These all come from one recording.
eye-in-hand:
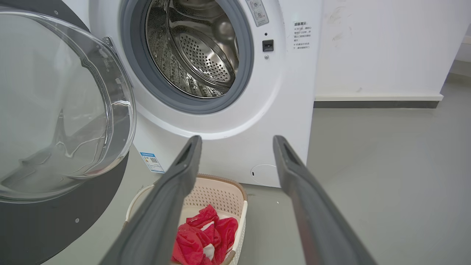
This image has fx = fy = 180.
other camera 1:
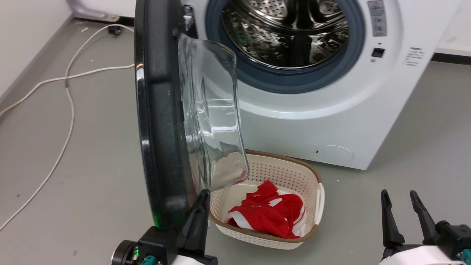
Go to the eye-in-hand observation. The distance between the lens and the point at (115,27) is forty-four centimetres.
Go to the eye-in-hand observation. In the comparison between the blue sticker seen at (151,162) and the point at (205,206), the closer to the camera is the point at (205,206).
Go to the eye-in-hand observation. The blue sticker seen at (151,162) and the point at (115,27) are forty-eight centimetres apart.
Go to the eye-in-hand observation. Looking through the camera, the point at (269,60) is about thirty-nine centimetres away.
